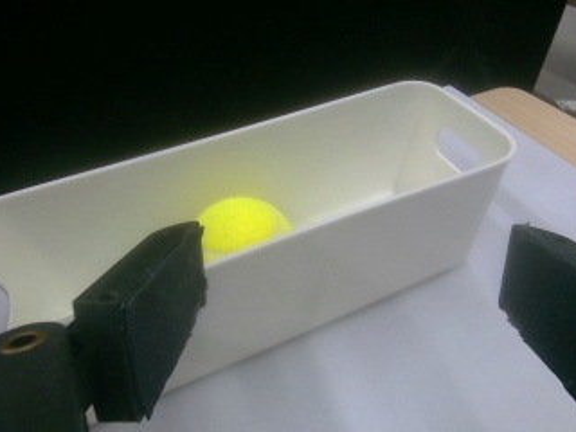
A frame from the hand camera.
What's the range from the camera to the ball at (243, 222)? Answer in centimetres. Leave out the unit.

22.3

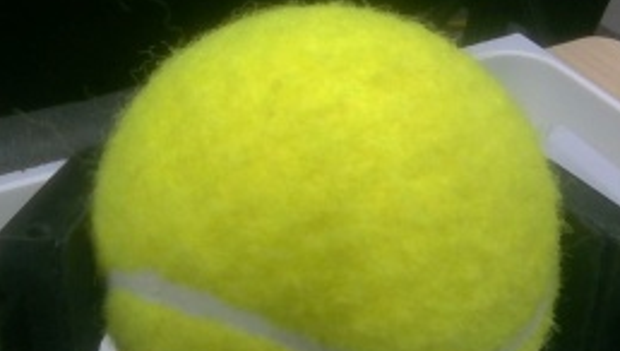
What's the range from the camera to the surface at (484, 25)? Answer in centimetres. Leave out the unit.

145.7

